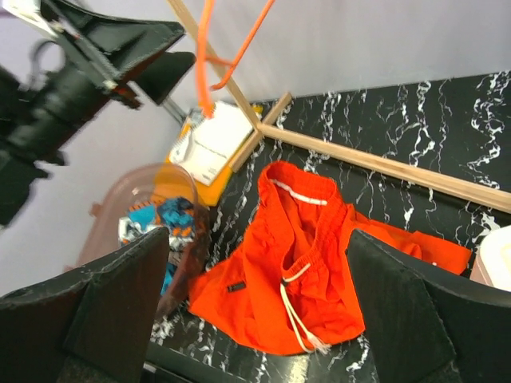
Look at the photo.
Q1. What is the lateral distance, with direction, from the gripper tips to the white drawstring seen at (x=316, y=342), in mm?
A1. 94 mm right

